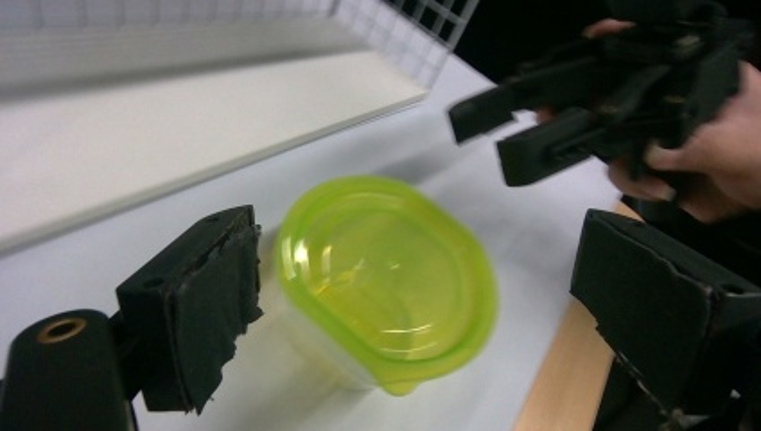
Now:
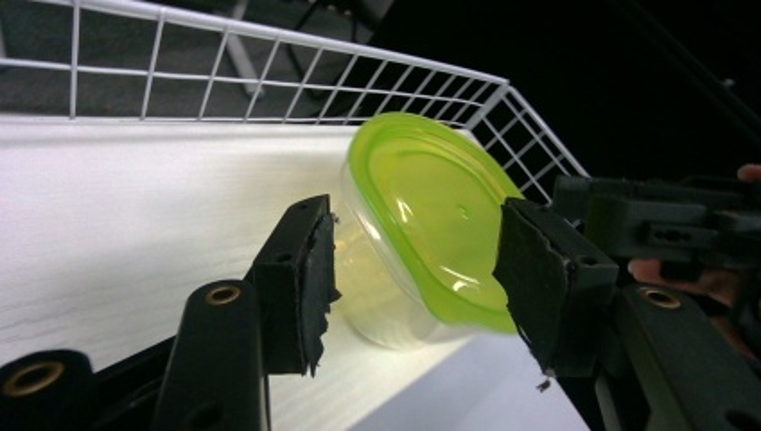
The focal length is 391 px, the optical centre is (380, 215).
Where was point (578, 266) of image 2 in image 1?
on the gripper
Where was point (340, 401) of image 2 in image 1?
[334, 126]
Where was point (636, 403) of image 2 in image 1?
on the gripper
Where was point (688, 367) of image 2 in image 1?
on the gripper
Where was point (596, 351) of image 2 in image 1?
on the gripper
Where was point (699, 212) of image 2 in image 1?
moved
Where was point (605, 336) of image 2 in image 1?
on the gripper
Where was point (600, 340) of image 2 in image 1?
on the gripper
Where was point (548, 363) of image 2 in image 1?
on the gripper
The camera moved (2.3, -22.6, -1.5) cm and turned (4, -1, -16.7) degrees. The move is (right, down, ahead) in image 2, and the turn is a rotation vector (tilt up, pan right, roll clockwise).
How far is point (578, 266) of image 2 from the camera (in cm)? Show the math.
In image 1: it moves with the camera, so can't triangulate
Depth by eye ≈ 7.1 cm
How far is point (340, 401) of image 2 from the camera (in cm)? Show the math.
In image 1: (334, 126)
Lens distortion: small
With the camera's turn undone = (334, 126) rotated by (-4, 1, 16.7) degrees = (365, 146)
Parallax in y = 146 - 401 = -255 px
Pixels from centre = 146 - 215 = -69 px
Depth = (focal length × move down - pixels from centre × move ahead) / parallax = (391 × (-22.6) - (-69) × (-1.5)) / (-255) = (-8836.6 - 103.5) / (-255) = -8940.1 / (-255) = 35.1 cm
